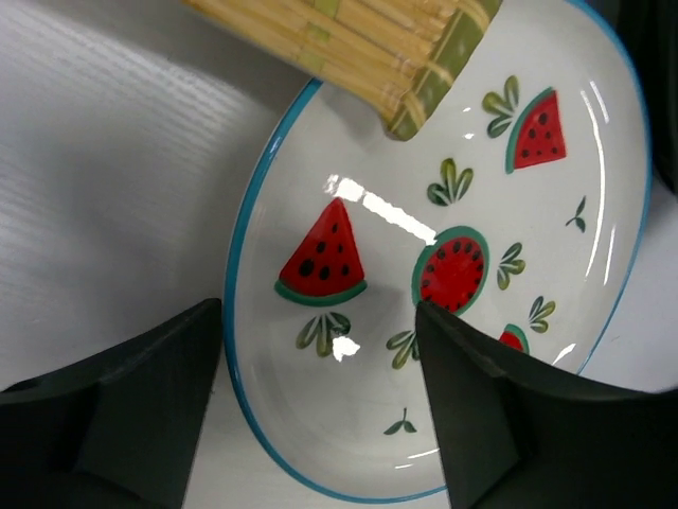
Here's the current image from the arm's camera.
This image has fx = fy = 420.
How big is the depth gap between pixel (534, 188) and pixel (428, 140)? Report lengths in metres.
0.031 m
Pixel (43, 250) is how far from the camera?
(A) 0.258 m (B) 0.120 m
B
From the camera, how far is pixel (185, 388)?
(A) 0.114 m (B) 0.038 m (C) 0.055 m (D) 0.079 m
A
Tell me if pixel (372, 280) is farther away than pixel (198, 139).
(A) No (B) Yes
B
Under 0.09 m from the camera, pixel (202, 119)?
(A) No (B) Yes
A
